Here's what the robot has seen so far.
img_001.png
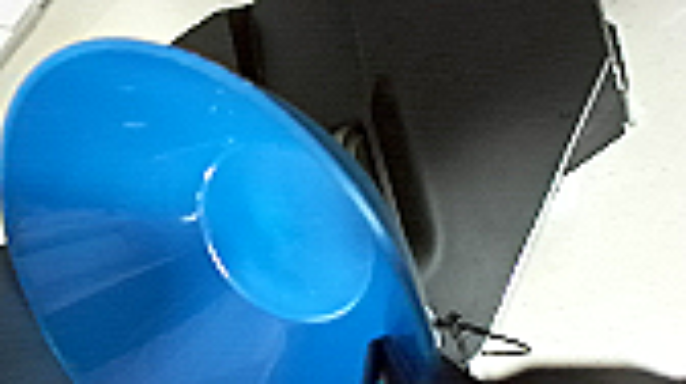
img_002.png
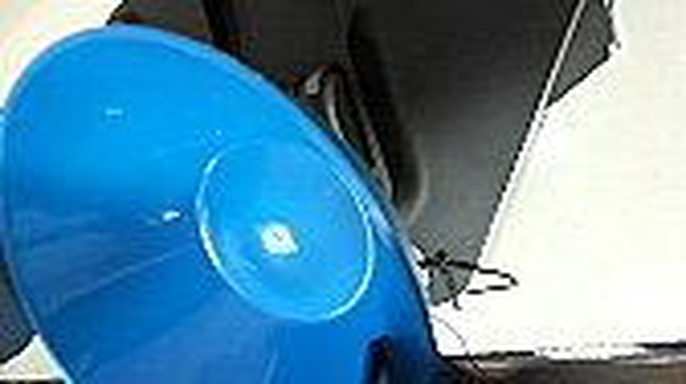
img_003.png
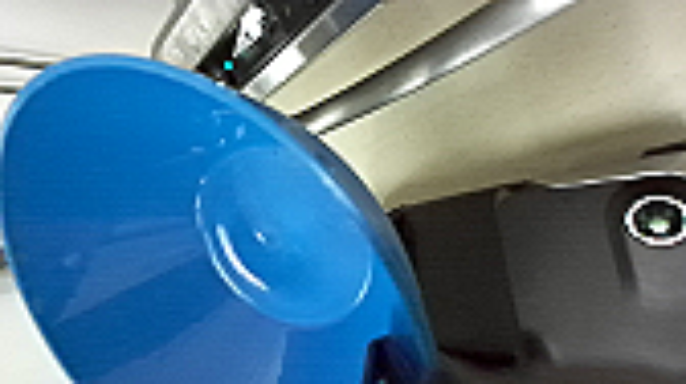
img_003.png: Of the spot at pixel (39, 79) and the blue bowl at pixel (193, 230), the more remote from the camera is the blue bowl at pixel (193, 230).
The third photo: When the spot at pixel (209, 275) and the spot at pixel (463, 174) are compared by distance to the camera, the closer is the spot at pixel (209, 275).
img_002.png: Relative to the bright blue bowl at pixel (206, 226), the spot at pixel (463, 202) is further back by 0.20 m.
